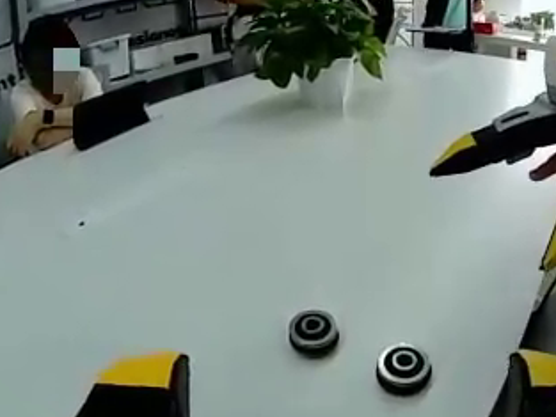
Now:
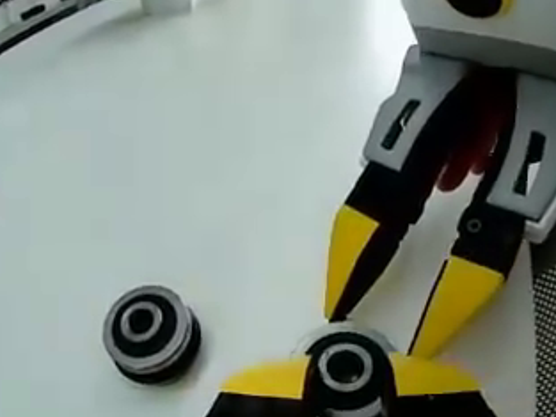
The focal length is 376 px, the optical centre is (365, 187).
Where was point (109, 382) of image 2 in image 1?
[282, 351]
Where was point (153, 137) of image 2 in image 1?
[319, 224]
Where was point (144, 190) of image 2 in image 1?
[313, 258]
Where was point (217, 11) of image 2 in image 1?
[364, 117]
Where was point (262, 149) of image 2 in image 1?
[388, 247]
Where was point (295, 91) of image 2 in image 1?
[415, 209]
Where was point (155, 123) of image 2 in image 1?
[320, 213]
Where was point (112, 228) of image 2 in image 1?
[292, 275]
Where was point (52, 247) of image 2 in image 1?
[248, 277]
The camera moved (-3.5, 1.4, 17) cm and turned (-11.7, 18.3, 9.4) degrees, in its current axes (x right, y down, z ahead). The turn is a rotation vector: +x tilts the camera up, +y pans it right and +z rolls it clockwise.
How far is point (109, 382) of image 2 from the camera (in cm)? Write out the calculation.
Match in image 1: (282, 351)
Lens distortion: too large to triangulate
Estimated depth: about 12.1 cm
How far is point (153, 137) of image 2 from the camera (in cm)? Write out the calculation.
Match in image 1: (319, 224)
Lens distortion: too large to triangulate
Estimated depth: about 26.8 cm
